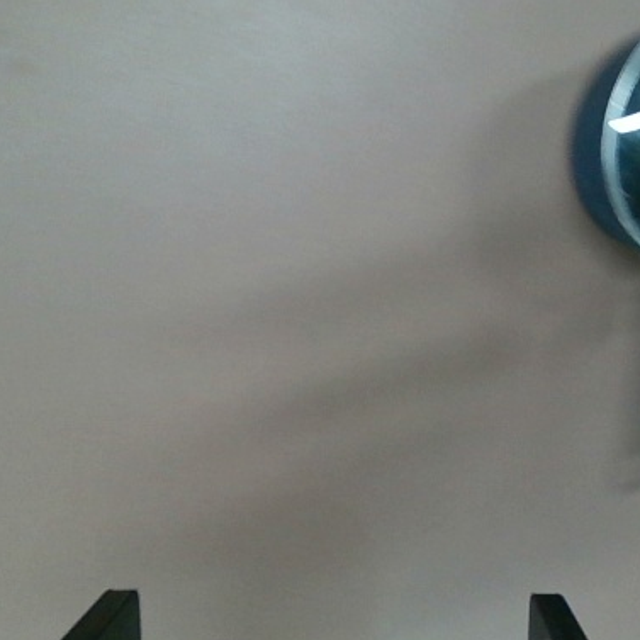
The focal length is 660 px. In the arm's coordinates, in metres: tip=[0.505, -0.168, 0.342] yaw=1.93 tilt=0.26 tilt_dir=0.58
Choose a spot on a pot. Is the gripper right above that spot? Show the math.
Pot: at (595, 165)
Spot straight below the gripper: (336, 284)
Offset right in the image: about 0.168 m
Offset up in the image: about 0.086 m
Image right, in the arm's axes = (cos(yaw), sin(yaw)) = (cos(1.93), sin(1.93)) = (-0.352, 0.936)
Image up, in the arm's axes = (-sin(yaw), cos(yaw)) = (-0.936, -0.352)
Move = offset right * image right + offset up * image up = 0.168 * (-0.352, 0.936) + 0.086 * (-0.936, -0.352) = (-0.140, 0.127) m
New position = tip + move = (0.505, -0.168) + (-0.140, 0.127) = (0.365, -0.041) m
Distance to move = sqrt((-0.140)^2 + 0.127^2) = 0.189 m
Lined up (within 0.02 m)? 0.189 >= 0.02, so no
